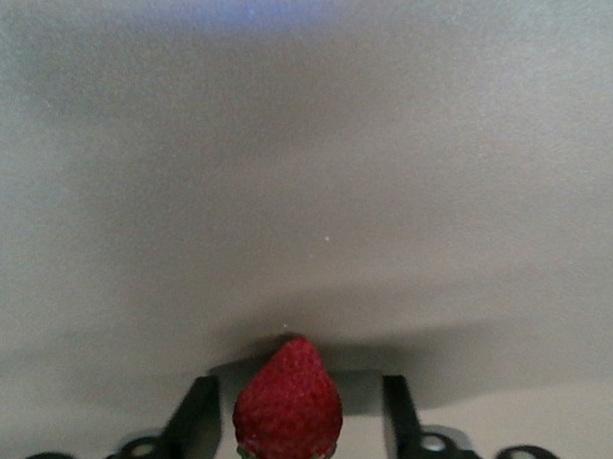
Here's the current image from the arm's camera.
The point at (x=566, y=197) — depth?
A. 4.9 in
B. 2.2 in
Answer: A
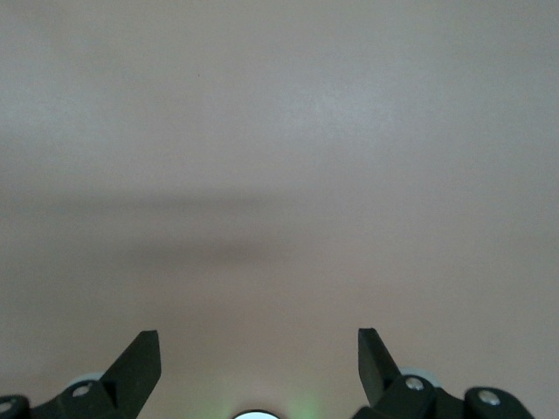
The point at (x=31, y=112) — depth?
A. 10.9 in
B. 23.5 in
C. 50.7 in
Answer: B
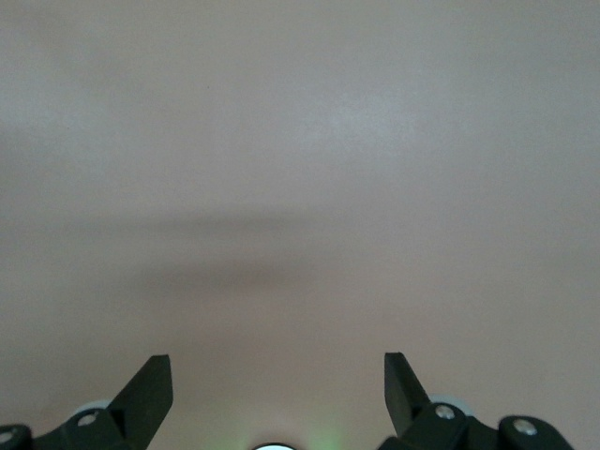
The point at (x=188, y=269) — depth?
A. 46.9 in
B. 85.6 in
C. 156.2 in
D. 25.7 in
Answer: D
